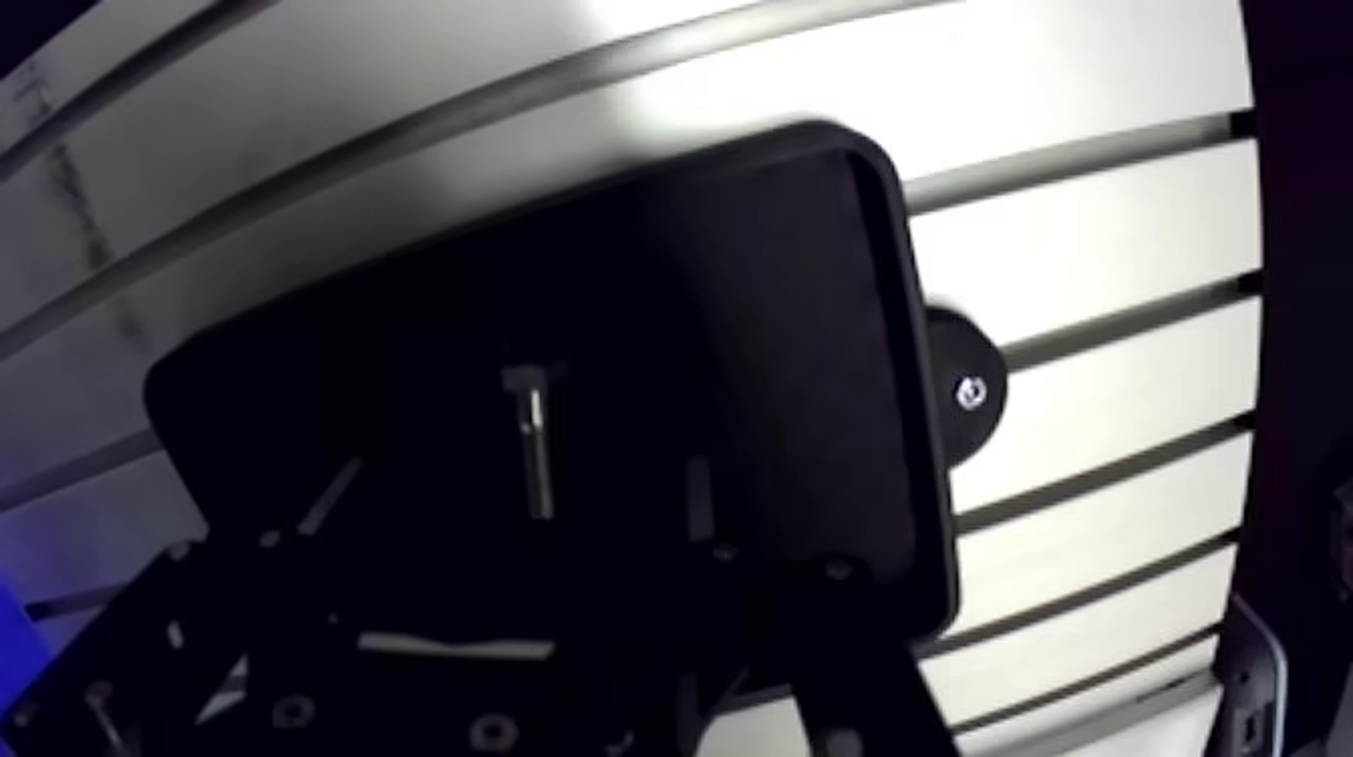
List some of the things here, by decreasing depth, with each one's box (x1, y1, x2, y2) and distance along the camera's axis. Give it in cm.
silver metal bolt: [954, 376, 989, 411], 18.7 cm
black plastic tray: [145, 123, 958, 640], 18.2 cm
silver metal bolt: [503, 364, 556, 521], 17.3 cm
silver metal bolt: [272, 695, 316, 731], 8.1 cm

